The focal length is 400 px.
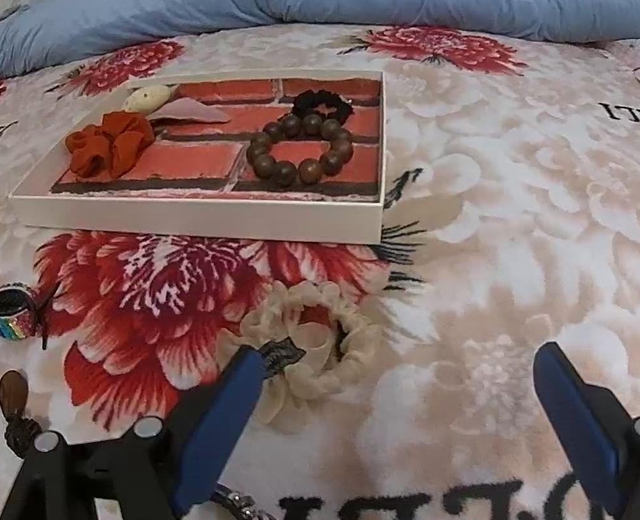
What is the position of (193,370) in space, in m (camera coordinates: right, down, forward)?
(-0.070, 0.060, 0.204)

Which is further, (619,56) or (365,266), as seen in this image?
(619,56)

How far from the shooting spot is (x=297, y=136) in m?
0.358

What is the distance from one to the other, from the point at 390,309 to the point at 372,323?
0.016 meters

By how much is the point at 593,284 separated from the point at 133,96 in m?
0.456

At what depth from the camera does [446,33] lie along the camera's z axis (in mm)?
619

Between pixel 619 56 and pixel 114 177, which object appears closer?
pixel 114 177

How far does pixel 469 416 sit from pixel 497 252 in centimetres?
11.5

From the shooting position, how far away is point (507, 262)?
233mm

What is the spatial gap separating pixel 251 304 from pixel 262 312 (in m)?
0.035

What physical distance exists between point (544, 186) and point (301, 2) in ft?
1.980

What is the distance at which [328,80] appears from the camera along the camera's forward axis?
1.344 feet

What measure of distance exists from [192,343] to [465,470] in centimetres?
15.7

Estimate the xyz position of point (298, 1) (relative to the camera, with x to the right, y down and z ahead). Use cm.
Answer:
(-6.2, -48.4, 64.0)

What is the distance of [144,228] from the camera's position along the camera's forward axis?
0.273 metres

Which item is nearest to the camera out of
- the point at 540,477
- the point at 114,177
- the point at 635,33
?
the point at 540,477

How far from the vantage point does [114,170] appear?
326 millimetres

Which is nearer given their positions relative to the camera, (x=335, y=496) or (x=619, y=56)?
(x=335, y=496)

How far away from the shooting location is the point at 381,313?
0.733 feet

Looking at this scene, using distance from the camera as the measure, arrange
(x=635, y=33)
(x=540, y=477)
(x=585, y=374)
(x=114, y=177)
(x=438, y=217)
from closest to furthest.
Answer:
(x=540, y=477) < (x=585, y=374) < (x=438, y=217) < (x=114, y=177) < (x=635, y=33)

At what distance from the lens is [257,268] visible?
9.86 inches

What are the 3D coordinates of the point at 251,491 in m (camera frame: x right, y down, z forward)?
(-0.036, 0.104, 0.157)

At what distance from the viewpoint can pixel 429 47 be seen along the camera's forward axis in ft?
1.781
